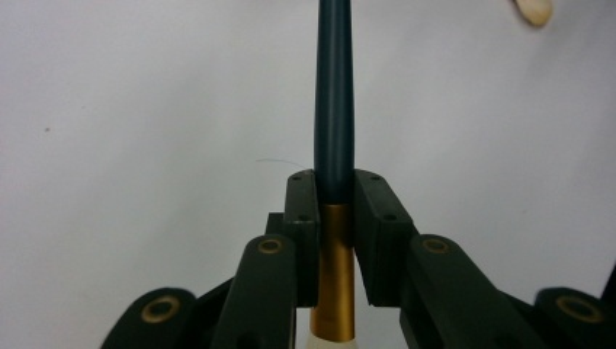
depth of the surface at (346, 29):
9 cm
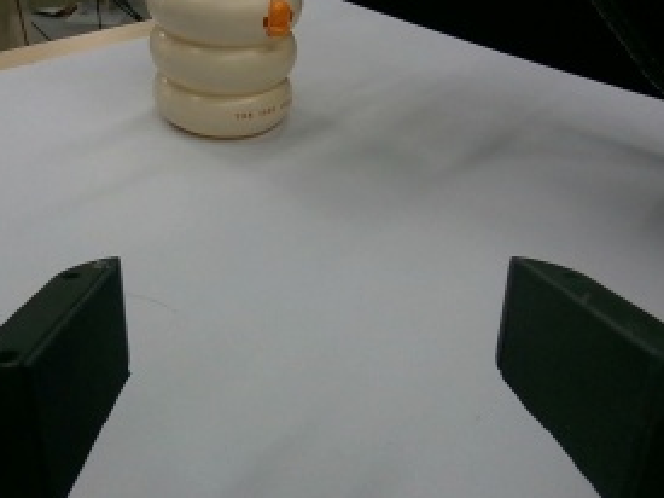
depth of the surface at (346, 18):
62 cm
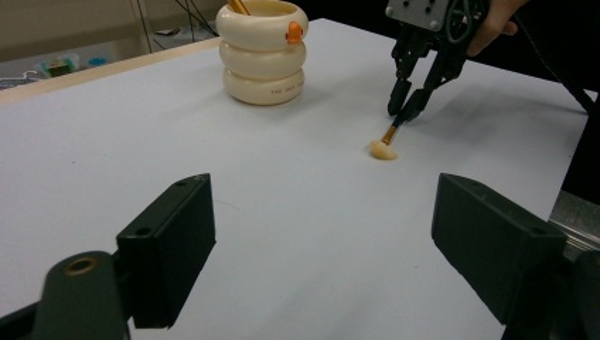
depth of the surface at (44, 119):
31 cm
